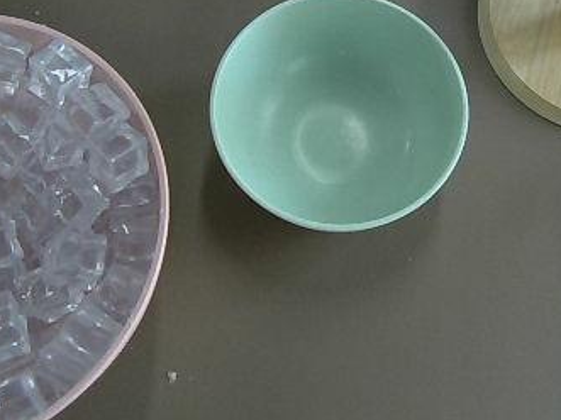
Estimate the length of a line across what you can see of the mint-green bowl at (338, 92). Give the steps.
Actual size ≈ 13.3 cm
Edges: (211, 111), (466, 111)
Size in pixels = 466 - 211 = 255 px
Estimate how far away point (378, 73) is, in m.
0.450
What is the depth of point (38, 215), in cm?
38.5
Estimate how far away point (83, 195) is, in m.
0.371
